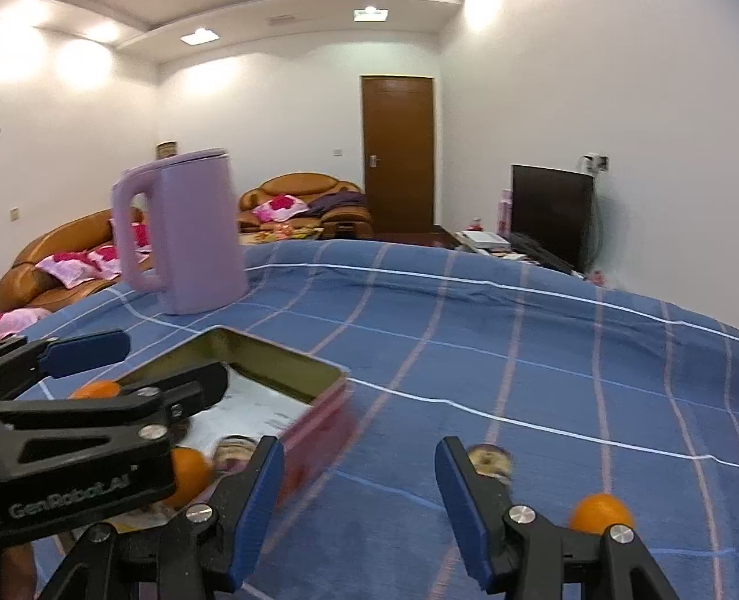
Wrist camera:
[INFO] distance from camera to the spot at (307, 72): 3.658 meters
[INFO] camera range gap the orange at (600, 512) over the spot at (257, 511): 0.052 meters
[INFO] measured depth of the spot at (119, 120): 2.844 meters
